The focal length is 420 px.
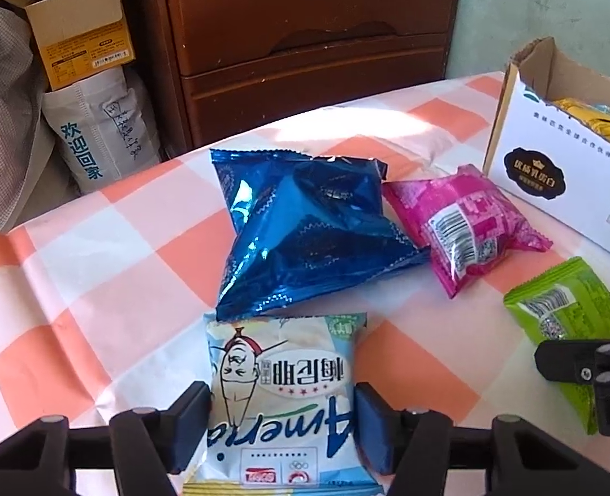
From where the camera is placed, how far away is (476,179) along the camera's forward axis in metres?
0.20

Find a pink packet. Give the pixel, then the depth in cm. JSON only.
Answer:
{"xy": [463, 226], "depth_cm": 18.9}

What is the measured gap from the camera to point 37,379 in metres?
0.16

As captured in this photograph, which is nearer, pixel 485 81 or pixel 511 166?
pixel 511 166

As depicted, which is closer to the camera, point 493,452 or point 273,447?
point 493,452

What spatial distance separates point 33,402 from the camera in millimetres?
153

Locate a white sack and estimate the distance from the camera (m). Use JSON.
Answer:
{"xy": [101, 133], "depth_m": 0.568}

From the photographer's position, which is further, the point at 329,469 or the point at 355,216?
the point at 355,216

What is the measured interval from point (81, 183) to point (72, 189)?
0.03 metres

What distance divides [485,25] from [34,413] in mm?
705

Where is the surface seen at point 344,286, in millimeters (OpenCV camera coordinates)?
(16, 16, 174)

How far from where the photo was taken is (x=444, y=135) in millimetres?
301

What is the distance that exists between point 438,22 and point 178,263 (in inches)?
23.11

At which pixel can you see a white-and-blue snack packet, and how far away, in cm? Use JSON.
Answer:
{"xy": [285, 393], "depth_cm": 13.9}

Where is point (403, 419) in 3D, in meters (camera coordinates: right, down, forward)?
(0.026, 0.043, 0.100)

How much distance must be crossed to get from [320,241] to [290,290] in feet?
0.08

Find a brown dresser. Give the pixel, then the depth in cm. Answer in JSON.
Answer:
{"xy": [310, 8], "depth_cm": 47.2}

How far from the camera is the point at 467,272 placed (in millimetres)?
196

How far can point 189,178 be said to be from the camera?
10.20 inches

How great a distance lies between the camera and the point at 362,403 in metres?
0.13

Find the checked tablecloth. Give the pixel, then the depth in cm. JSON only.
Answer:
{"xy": [73, 308], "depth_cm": 18.9}

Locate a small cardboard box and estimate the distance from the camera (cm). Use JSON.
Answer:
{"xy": [78, 34], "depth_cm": 44.3}

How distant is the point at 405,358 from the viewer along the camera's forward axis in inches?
6.89
